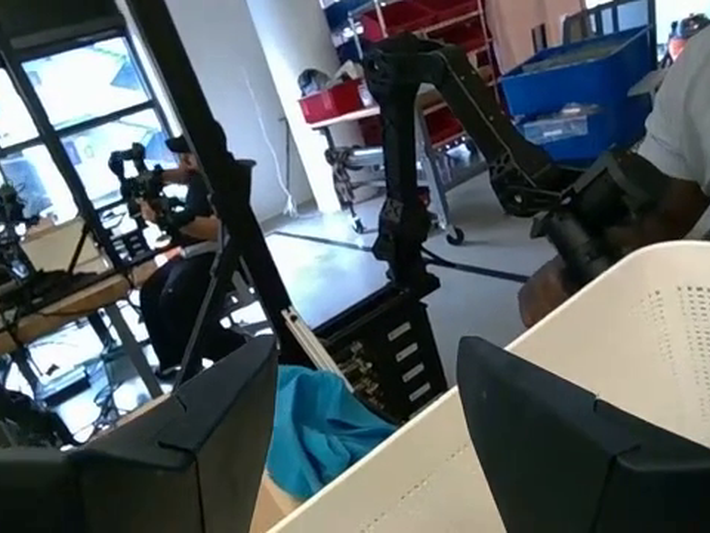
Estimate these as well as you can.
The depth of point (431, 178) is 302 centimetres.
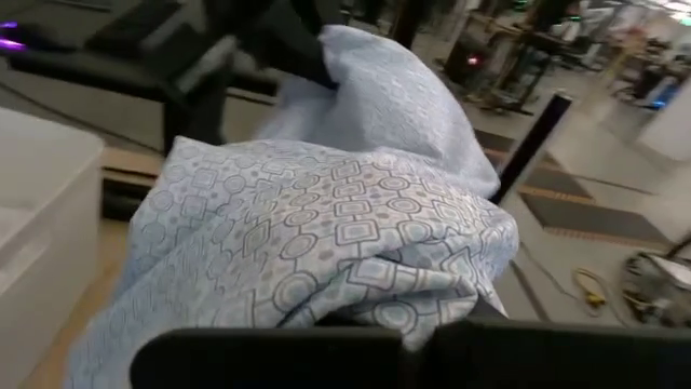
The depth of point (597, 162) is 367 centimetres.
